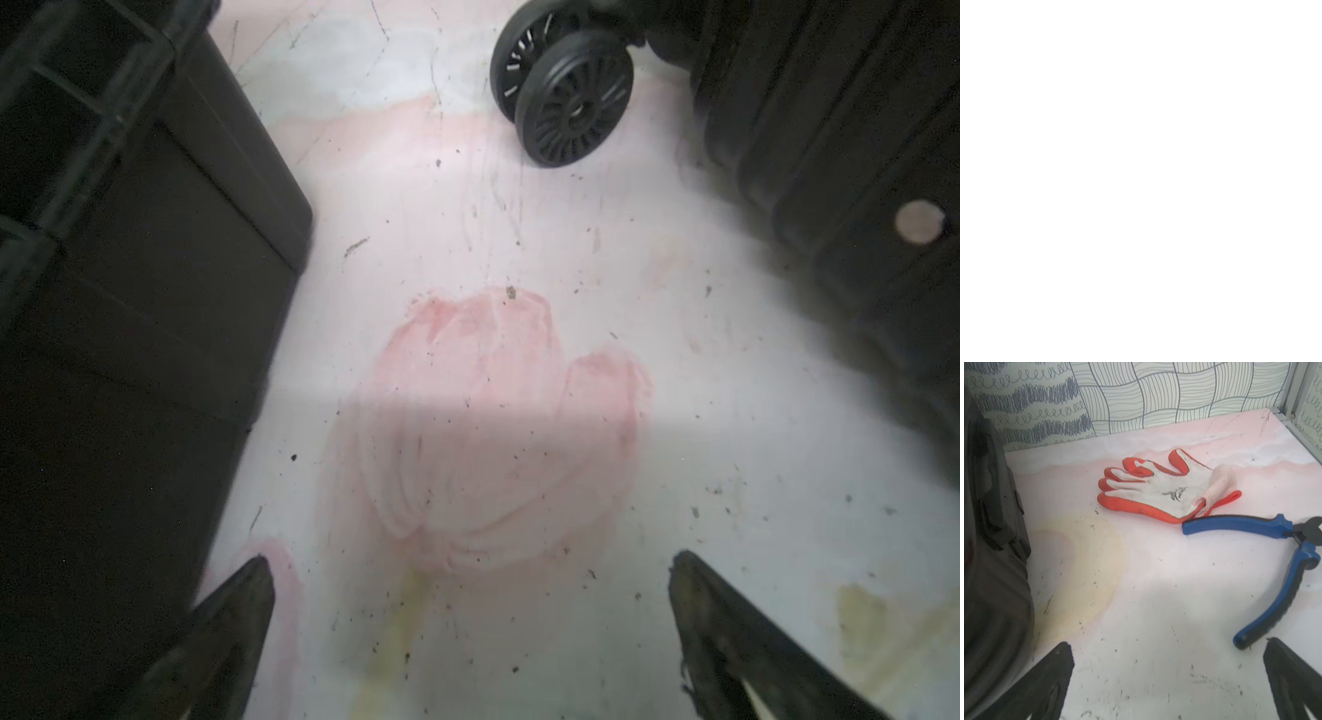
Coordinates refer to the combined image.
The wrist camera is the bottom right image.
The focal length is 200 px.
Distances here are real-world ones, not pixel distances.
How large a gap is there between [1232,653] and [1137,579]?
0.104 metres

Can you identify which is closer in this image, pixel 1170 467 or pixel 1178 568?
pixel 1178 568

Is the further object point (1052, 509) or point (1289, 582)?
point (1052, 509)

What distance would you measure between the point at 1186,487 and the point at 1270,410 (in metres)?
0.289

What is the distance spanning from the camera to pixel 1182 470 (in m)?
0.279

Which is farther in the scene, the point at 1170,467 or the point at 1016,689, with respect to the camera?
the point at 1170,467

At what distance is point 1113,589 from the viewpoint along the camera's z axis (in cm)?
20.5

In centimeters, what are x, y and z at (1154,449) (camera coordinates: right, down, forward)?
(2.1, -14.4, 33.5)

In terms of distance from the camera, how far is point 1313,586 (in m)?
0.165

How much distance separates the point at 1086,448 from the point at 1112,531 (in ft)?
0.663

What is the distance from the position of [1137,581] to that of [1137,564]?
1.8cm

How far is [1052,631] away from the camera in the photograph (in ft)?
0.636

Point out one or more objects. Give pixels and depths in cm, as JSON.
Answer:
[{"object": "orange-red coating", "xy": [1137, 507], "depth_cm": 24.5}]

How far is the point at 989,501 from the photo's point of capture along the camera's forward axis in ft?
0.597

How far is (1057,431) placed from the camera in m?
0.415

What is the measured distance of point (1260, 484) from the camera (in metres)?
0.247

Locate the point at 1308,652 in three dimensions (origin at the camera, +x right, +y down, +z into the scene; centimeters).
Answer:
(12.7, 8.0, 14.1)

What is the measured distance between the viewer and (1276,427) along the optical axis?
1.025 feet
